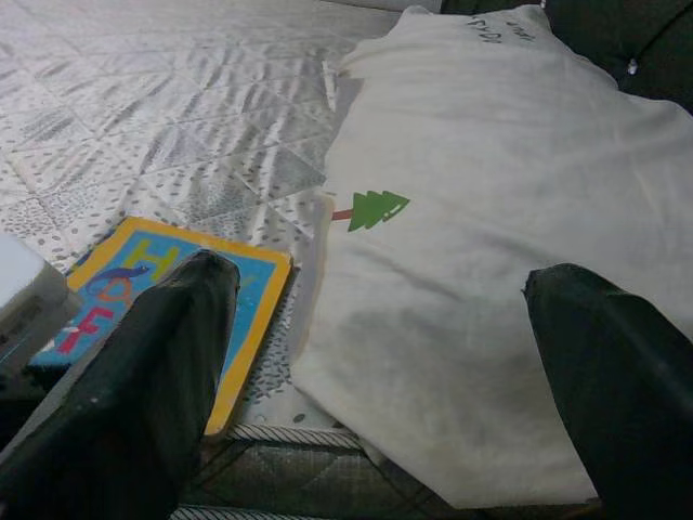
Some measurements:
Query: Let me know whether the surface at (460, 88) is farther from the camera than 200 mm.
Result: Yes
Query: Nearer to camera: the surface at (282, 288), or the surface at (206, 117)?
Result: surface at (282, 288)
Query: Need to know how much deeper the surface at (64, 187) is than the surface at (344, 312). [millimetres] A rough figure will do. Digits only.
Result: 162
Query: Judging from the image, how far is the surface at (64, 187) from the surface at (54, 229)? [millimetres] A rough figure will do. Digits only.
Result: 68
Query: Is the surface at (54, 229) further away from the camera than the surface at (368, 237)?
Result: Yes
Query: how far is it the surface at (206, 117) to the surface at (282, 288)
[millimetres] A rough figure will do. Digits only.
Result: 348
